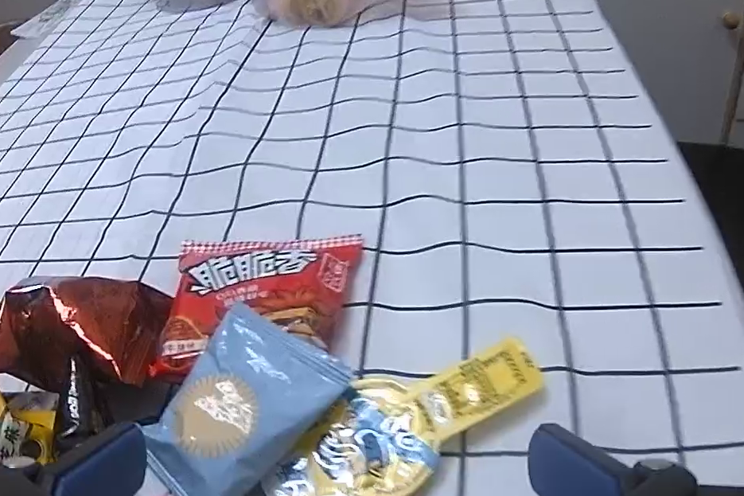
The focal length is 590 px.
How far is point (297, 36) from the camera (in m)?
0.523
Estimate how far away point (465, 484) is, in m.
0.223
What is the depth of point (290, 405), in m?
0.223
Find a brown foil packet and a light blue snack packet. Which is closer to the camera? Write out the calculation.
Brown foil packet: at (49, 318), depth ≈ 24.8 cm
Light blue snack packet: at (257, 389), depth ≈ 22.5 cm
Depths: 22.5 < 24.8
Closer to the camera: light blue snack packet
